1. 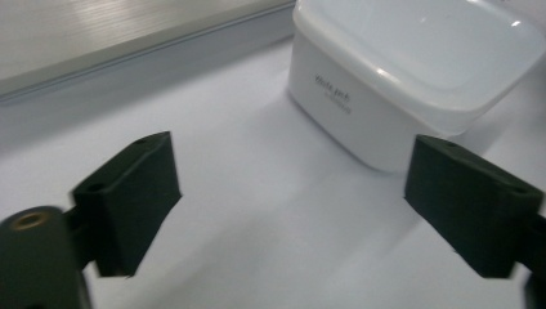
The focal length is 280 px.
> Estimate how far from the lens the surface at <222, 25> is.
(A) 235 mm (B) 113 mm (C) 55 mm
(A)
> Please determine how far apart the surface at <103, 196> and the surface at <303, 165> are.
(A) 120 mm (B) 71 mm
(A)
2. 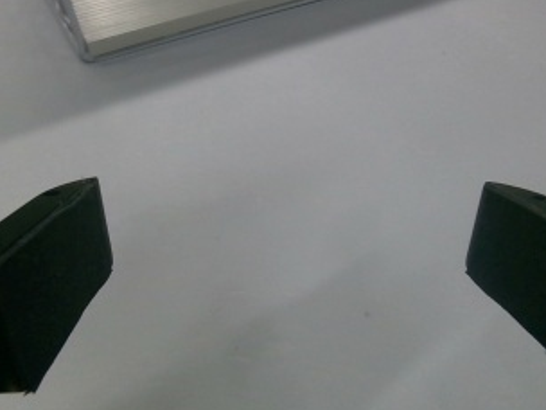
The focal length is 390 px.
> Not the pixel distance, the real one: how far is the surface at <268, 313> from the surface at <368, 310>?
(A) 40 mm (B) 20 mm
(A)
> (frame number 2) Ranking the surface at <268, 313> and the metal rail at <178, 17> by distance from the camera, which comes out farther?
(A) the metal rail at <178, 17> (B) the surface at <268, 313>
(A)
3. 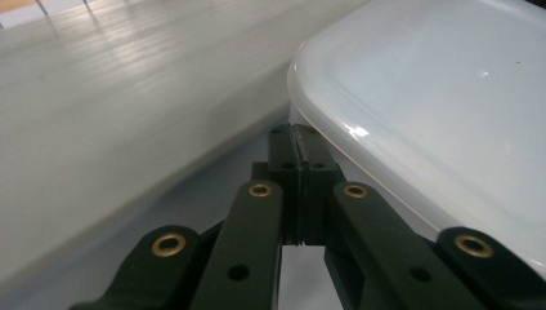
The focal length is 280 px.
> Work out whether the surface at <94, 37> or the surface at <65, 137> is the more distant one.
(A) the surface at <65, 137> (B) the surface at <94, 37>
(B)
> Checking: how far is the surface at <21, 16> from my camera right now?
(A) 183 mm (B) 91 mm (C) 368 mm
(A)
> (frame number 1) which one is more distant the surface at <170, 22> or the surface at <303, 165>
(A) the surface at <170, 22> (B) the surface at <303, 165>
(A)
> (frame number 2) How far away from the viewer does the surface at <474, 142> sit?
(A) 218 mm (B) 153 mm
(A)
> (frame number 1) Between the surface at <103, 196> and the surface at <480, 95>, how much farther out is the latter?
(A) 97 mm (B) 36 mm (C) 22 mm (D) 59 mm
(D)
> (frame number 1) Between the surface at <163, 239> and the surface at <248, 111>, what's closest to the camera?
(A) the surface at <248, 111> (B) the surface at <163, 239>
(B)
